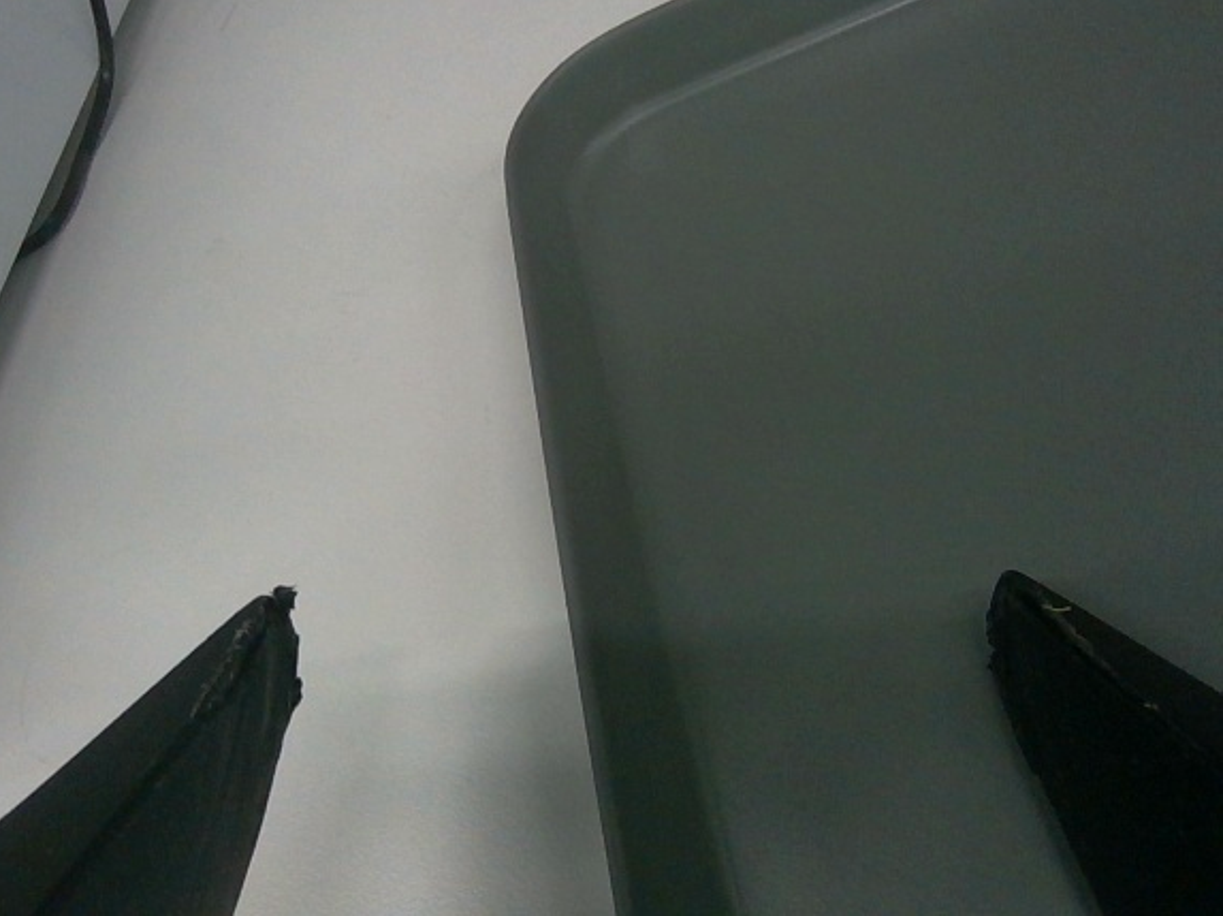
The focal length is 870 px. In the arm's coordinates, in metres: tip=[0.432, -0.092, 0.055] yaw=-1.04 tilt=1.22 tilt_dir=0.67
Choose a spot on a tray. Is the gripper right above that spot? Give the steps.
Tray: pixel (865, 216)
Spot straight below the gripper: (677, 678)
Gap right in the picture ≈ 0.042 m
Gap up in the picture ≈ 0.076 m
Picture right, in the arm's axes = (cos(yaw), sin(yaw)) = (cos(-1.04), sin(-1.04)) = (0.506, -0.862)
Picture up, in the arm's axes = (-sin(yaw), cos(yaw)) = (0.862, 0.506)
Move = gap right × picture right + gap up × picture up = 0.042 × (0.506, -0.862) + 0.076 × (0.862, 0.506) = (0.087, 0.002) m
Target = tip + move = (0.432, -0.092) + (0.087, 0.002) = (0.519, -0.090) m
Distance to move = √(0.087² + 0.002²) = 0.087 m
Lined up (within 0.02 m)? 0.087 ≥ 0.02, so no
